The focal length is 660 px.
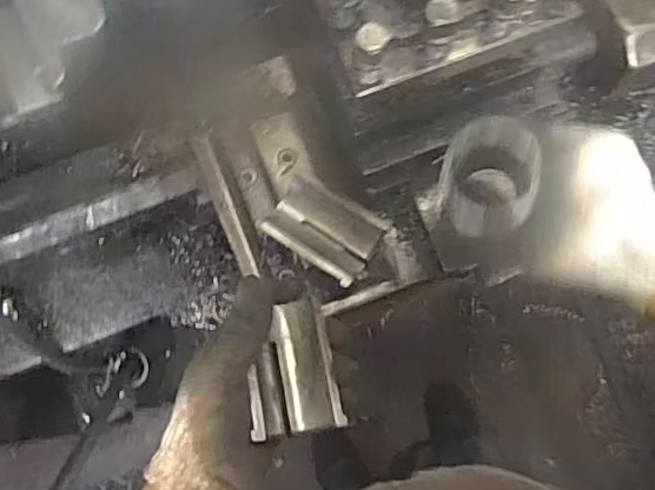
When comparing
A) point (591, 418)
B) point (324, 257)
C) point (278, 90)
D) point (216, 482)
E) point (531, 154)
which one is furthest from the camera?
point (591, 418)

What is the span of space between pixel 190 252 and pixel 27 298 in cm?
16.5

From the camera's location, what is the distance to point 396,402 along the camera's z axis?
141.5 cm

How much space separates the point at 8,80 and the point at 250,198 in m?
0.208

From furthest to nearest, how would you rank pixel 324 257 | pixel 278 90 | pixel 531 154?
pixel 278 90 → pixel 324 257 → pixel 531 154

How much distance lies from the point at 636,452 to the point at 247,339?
114.6 centimetres

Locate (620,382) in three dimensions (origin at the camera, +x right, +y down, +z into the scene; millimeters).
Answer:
(559, 262, 1266)

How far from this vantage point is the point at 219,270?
679 millimetres

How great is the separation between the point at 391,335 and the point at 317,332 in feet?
3.278

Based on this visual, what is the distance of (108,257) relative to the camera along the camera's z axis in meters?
0.653

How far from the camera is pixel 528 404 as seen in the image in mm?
1425

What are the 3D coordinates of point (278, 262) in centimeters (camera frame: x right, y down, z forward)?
(-4.1, 1.4, 56.3)

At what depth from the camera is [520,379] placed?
142.2cm

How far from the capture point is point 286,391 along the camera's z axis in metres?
0.449

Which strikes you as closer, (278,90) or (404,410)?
(278,90)

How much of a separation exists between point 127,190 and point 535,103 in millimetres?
354

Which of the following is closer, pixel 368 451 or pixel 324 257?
pixel 324 257

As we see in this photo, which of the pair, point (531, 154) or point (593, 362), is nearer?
point (531, 154)

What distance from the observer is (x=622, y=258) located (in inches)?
14.60

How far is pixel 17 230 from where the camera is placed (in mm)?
593

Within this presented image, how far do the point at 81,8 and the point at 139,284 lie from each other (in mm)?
281

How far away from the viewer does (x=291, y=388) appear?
1.463 feet

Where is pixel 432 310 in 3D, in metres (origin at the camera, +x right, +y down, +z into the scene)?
(0.229, 0.142, 1.439)
